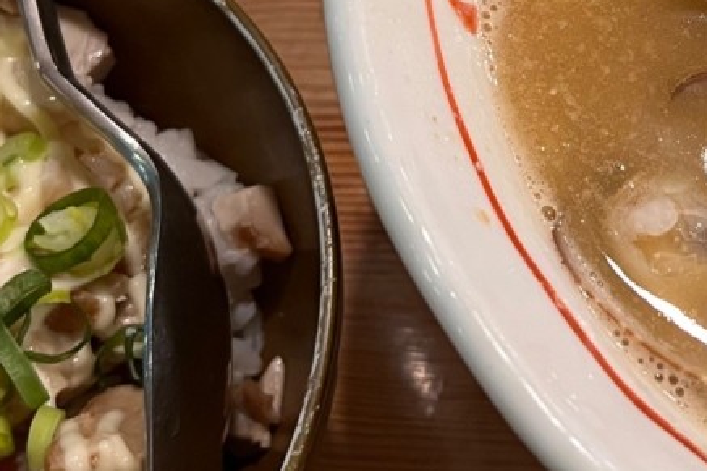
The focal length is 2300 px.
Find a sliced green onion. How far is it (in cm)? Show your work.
Pixel: (76, 233)
Endpoints: (26, 254), (120, 216)
Apparent size = √((120 - 26)² + (254 - 216)²) = 101 px
Real size ≈ 1.5 cm
Depth = focal length · real size / apparent size = 2300 · 1.5 / 101 = 34.2 cm
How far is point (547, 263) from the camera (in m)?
0.326
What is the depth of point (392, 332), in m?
0.364
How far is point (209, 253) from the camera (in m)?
0.347
